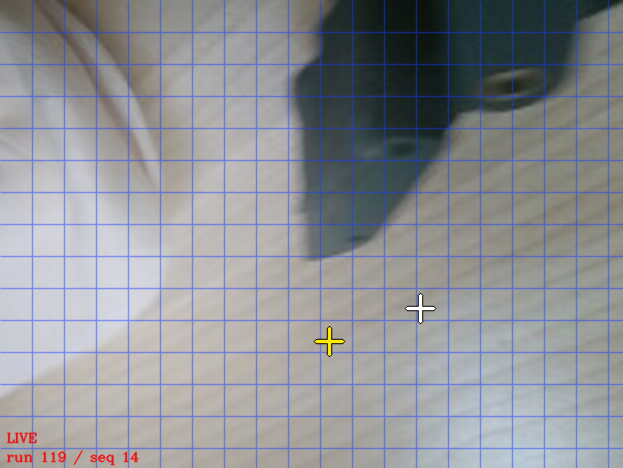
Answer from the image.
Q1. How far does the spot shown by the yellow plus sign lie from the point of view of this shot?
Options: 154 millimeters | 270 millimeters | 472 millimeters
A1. 154 millimeters

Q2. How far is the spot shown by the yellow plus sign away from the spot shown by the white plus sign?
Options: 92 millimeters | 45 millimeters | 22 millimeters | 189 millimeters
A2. 22 millimeters

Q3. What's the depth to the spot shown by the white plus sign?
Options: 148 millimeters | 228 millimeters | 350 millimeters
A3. 148 millimeters

